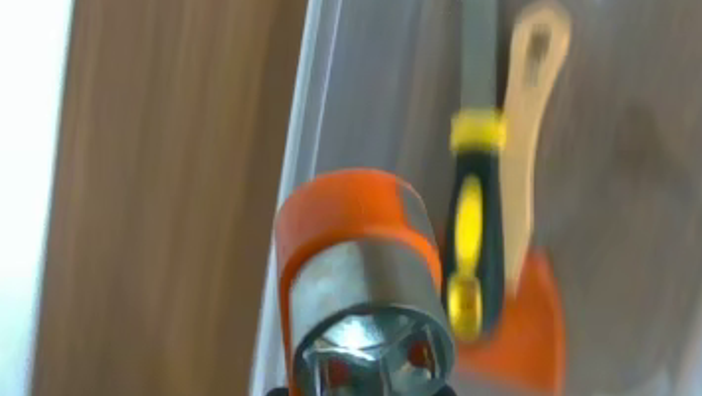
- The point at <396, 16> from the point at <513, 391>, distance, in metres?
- They're about 0.202 metres apart.
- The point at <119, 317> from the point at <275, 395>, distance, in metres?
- They're about 0.382 metres apart.
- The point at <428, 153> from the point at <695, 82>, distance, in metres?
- They're about 0.127 metres apart.
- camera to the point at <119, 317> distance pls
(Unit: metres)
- The camera is 0.437 metres from the point at <119, 317>.
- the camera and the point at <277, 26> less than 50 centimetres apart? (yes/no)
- yes
